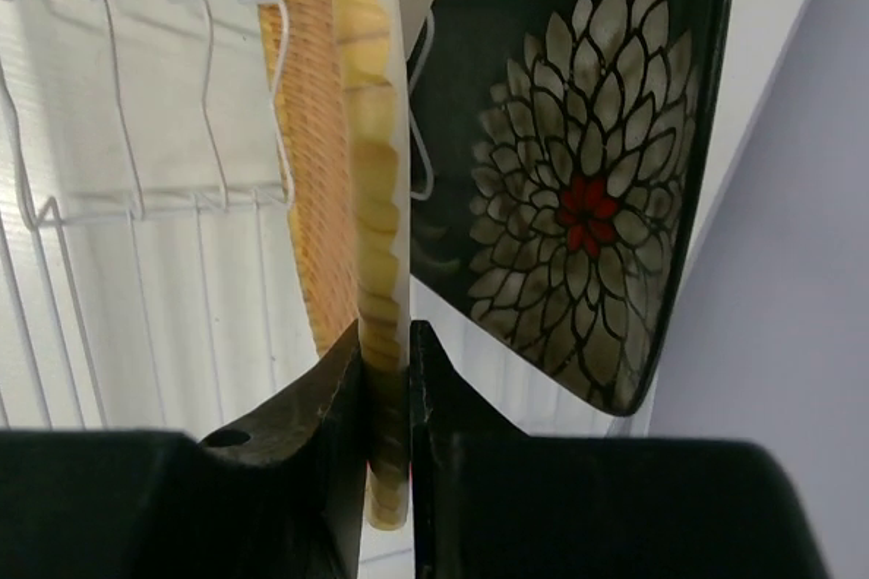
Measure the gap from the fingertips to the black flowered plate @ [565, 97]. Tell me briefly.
102 millimeters in a straight line.

